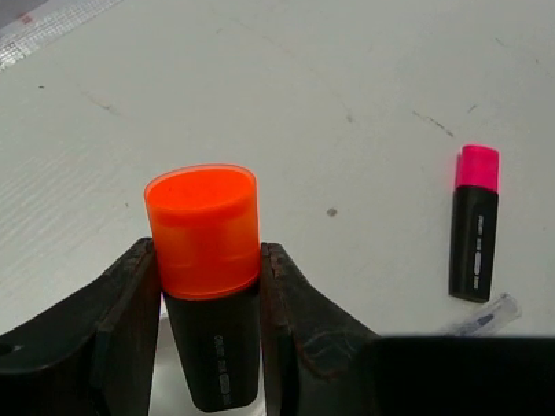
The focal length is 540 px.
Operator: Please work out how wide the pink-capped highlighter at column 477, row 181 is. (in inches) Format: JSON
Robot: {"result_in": 1.0}
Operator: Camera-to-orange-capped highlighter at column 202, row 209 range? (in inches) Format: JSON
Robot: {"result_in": 4.8}
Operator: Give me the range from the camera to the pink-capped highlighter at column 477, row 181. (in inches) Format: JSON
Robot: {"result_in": 13.8}
